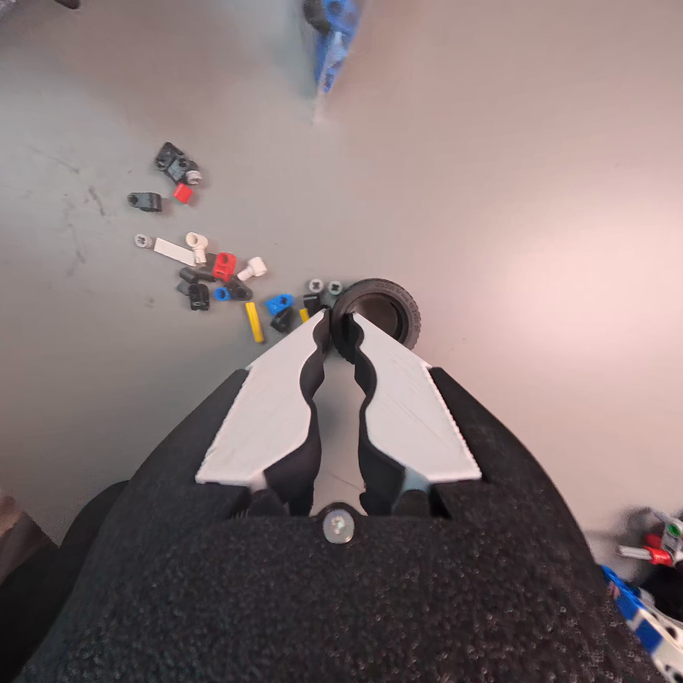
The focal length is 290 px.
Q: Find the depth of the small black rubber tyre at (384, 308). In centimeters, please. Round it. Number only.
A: 14
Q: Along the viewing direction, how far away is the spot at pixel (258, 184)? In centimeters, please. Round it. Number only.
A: 15
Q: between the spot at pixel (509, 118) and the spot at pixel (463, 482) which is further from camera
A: spot at pixel (509, 118)
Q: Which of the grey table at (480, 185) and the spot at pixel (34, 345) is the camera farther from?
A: spot at pixel (34, 345)
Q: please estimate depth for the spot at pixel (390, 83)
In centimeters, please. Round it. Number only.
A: 14
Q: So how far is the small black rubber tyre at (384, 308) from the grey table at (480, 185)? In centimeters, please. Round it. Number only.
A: 8
